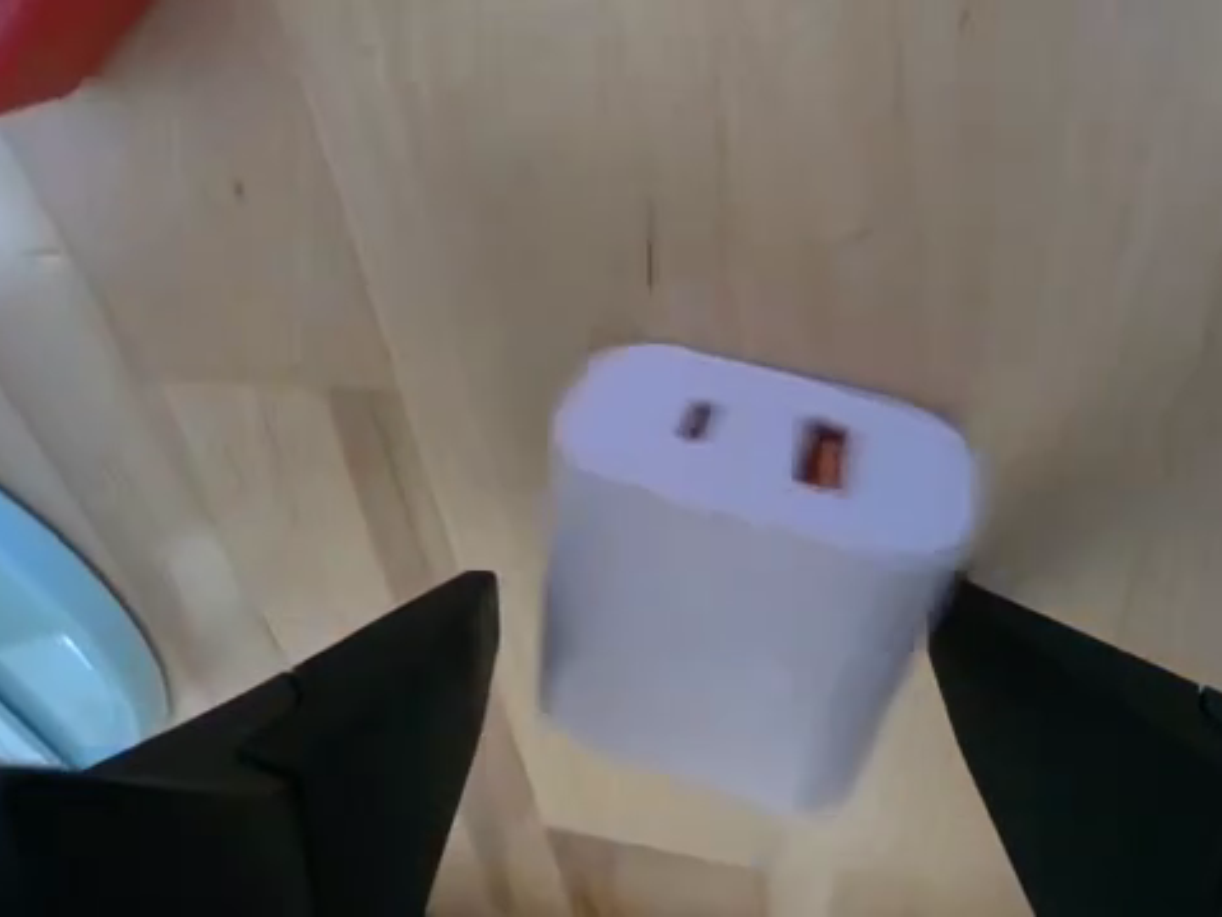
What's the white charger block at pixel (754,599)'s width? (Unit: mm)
approx. 41 mm

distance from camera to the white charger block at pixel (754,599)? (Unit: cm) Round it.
approx. 8 cm

